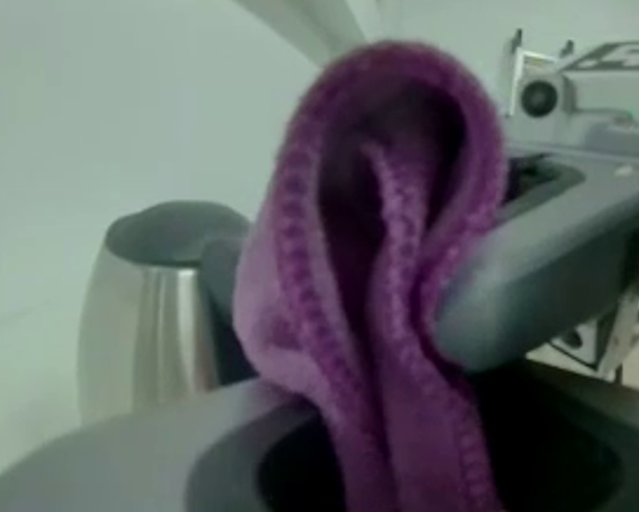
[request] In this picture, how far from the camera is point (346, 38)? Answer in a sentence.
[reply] Point (346, 38) lies at roughly 4.1ft from the camera.
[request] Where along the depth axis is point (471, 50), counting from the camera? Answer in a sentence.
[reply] Point (471, 50) lies at roughly 5.6ft from the camera.
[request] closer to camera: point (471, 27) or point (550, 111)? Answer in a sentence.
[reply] Of point (550, 111) and point (471, 27), the one nearer the lens is point (550, 111).
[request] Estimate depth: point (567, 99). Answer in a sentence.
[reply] The picture puts point (567, 99) at a depth of 0.4ft.
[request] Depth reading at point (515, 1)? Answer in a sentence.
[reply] Point (515, 1) lies at roughly 5.0ft from the camera.
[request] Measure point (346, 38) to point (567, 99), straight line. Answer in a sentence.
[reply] A straight line from point (346, 38) to point (567, 99) would be 4.5ft long.
